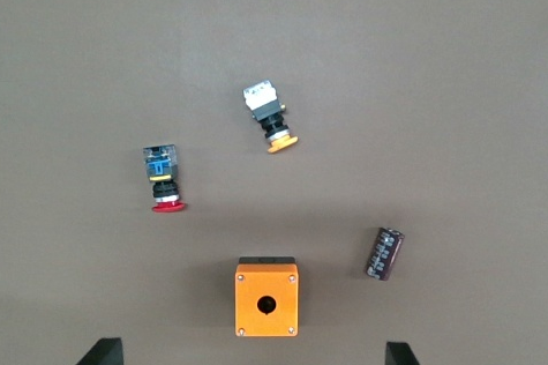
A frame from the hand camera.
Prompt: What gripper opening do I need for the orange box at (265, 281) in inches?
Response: That'd be about 2.8 inches.

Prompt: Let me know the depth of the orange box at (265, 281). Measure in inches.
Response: The camera is 20.1 inches from the orange box at (265, 281).

